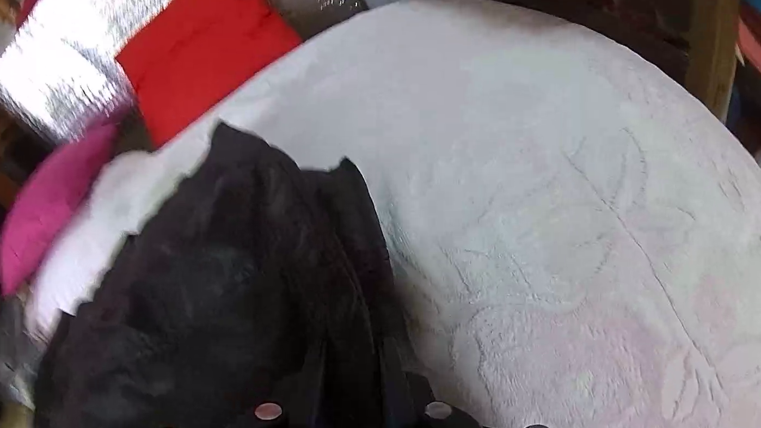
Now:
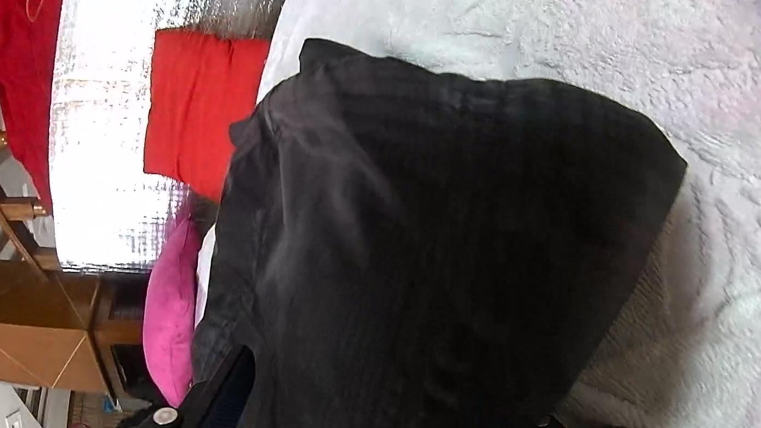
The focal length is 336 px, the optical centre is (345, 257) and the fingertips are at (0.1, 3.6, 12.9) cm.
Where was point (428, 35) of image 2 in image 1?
[425, 231]
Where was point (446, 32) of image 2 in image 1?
[439, 246]
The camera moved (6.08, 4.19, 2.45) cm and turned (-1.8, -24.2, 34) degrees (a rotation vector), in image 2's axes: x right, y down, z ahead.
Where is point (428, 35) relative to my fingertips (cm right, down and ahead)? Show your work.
In image 1: (425, 231)
Lens distortion: too large to triangulate
Depth by eye ≈ 13.5 cm
Right of the camera ≈ 4.1 cm
Down from the camera ≈ -10.9 cm
From the fingertips = (right, down, depth) − fingertips = (4.1, -10.9, 13.5) − (0.1, 3.6, 12.9) = (4.0, -14.5, 0.6) cm
Is that point where the fingertips would close? no
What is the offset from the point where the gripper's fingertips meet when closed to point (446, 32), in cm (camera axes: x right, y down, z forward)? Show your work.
In image 1: (439, 246)
Lens distortion: too large to triangulate
Depth by eye ≈ 12.3 cm
Right of the camera ≈ 4.6 cm
Down from the camera ≈ -10.3 cm
From the fingertips = (right, down, depth) − fingertips = (4.6, -10.3, 12.3) − (0.1, 3.6, 12.9) = (4.5, -13.9, -0.6) cm
Is that point where the fingertips would close? no
